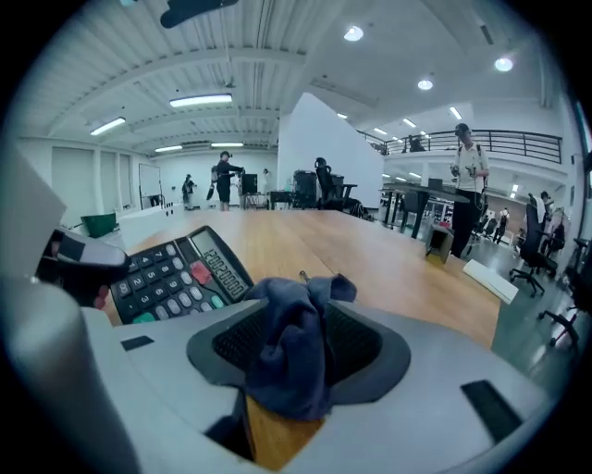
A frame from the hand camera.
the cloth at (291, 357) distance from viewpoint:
0.09 meters.
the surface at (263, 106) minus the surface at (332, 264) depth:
2.21 meters.
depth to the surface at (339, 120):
3.31 meters.
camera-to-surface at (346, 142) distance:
3.53 meters.
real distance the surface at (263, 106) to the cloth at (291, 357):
3.95 meters.
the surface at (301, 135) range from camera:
2.94 meters.
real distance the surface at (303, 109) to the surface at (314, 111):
0.31 meters.
